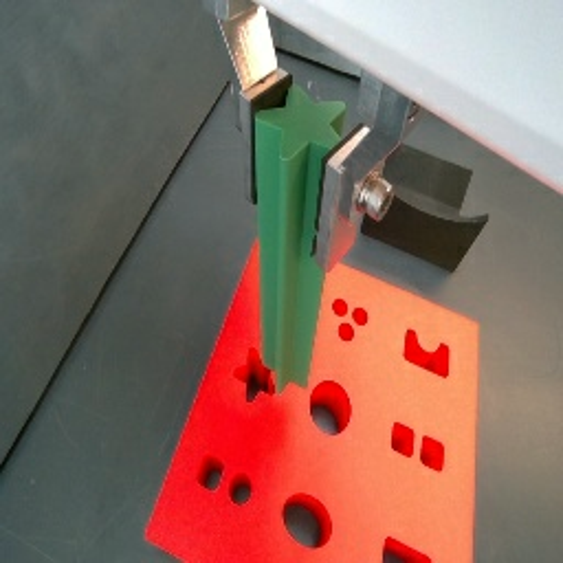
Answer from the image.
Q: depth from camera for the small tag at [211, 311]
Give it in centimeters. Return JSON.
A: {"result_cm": null}
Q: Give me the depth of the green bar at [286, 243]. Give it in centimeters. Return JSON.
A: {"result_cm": 14}
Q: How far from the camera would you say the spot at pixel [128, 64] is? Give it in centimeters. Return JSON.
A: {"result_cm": 41}
